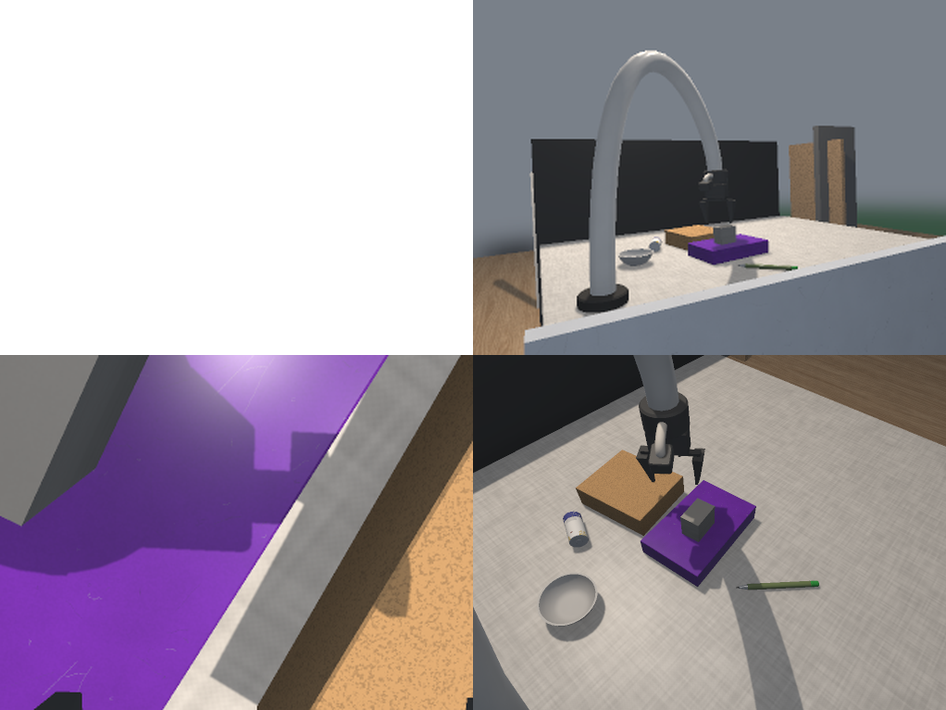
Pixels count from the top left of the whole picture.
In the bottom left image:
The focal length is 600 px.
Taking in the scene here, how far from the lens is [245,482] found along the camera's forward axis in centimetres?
14.8

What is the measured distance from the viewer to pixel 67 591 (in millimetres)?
160

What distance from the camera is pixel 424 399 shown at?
0.17 m

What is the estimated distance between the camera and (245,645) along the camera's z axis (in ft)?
0.67

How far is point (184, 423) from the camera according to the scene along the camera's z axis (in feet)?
0.47

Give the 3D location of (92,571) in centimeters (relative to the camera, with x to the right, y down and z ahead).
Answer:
(-3.7, 1.0, 15.8)

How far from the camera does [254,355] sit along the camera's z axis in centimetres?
13.7

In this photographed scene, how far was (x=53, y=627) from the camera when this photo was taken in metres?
0.16

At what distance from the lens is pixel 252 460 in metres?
0.15
